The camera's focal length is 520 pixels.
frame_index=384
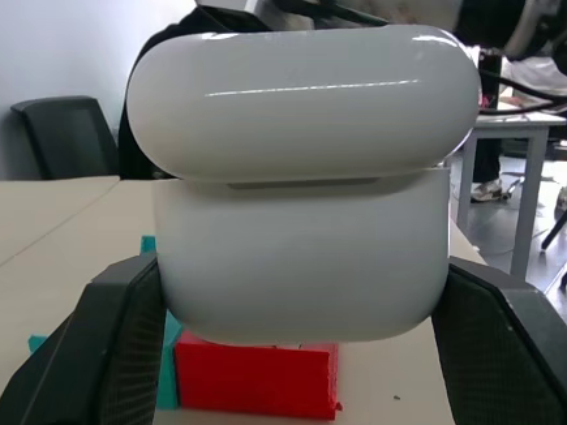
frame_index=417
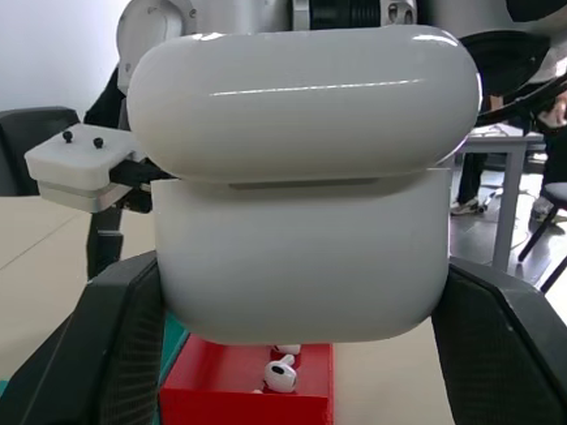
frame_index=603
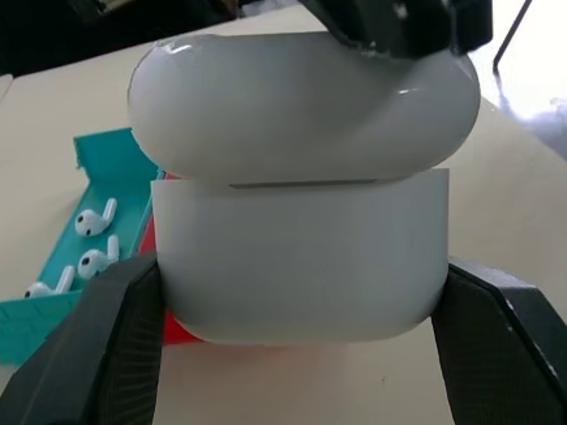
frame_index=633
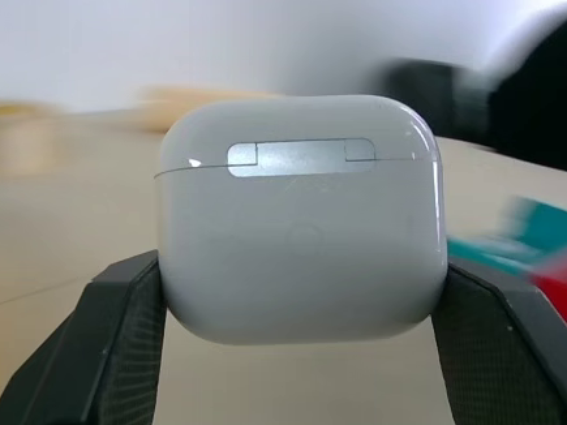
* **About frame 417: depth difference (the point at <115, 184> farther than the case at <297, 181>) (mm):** 169
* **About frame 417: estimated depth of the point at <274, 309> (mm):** 87
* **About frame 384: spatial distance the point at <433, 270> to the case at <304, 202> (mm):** 24
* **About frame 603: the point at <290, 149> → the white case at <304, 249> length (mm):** 17
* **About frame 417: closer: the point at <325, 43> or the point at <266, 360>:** point at <325, 43>
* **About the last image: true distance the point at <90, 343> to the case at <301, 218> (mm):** 41
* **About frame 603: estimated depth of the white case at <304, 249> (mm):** 83
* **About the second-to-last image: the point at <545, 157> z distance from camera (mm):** 351
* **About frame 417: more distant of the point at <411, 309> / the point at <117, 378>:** point at <411, 309>
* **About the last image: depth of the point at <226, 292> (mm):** 90
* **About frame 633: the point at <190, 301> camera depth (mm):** 91
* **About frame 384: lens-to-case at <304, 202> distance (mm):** 85
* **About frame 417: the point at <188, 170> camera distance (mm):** 80
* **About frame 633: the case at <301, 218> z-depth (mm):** 90
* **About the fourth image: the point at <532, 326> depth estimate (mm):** 69
